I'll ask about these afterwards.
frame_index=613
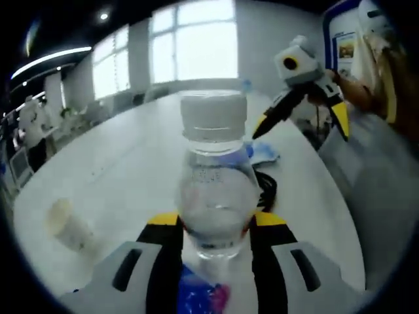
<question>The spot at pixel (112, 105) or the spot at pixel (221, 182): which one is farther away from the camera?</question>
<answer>the spot at pixel (112, 105)</answer>
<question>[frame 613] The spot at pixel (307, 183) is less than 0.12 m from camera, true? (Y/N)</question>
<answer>N</answer>
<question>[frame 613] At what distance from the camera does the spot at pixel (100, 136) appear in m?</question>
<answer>roughly 0.52 m</answer>
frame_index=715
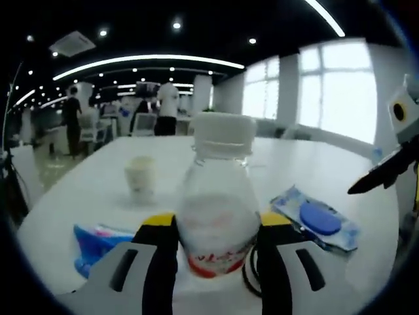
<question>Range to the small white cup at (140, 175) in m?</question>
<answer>roughly 0.22 m</answer>
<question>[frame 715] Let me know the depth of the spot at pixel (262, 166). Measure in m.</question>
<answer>roughly 0.50 m</answer>
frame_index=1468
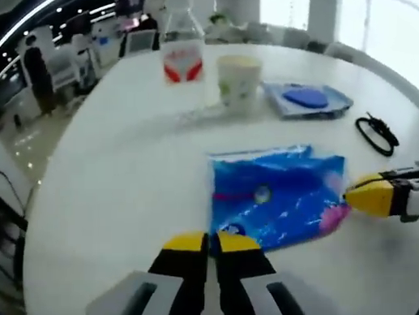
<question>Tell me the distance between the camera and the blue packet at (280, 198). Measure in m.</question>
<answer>roughly 0.13 m</answer>
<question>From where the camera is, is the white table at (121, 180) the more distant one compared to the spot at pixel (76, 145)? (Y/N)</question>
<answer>N</answer>
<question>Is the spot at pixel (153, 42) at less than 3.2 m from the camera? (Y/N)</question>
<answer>Y</answer>
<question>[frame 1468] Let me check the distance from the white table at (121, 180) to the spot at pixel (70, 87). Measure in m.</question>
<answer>roughly 2.67 m</answer>
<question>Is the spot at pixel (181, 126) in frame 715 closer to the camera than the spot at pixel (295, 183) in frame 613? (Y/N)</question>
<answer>N</answer>
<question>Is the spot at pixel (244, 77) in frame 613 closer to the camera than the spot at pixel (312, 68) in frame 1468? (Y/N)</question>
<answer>N</answer>
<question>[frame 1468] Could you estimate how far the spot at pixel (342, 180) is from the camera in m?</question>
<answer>roughly 0.12 m</answer>
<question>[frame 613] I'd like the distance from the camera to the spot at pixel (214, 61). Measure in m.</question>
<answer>roughly 2.00 m</answer>
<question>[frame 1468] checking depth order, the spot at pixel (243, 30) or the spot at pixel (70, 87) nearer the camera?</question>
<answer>the spot at pixel (70, 87)</answer>
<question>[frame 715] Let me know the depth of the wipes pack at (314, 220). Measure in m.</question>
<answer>roughly 0.19 m</answer>
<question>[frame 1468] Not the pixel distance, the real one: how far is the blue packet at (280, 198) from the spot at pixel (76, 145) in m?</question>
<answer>roughly 0.29 m</answer>
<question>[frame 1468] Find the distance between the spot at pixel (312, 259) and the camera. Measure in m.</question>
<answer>roughly 0.11 m</answer>
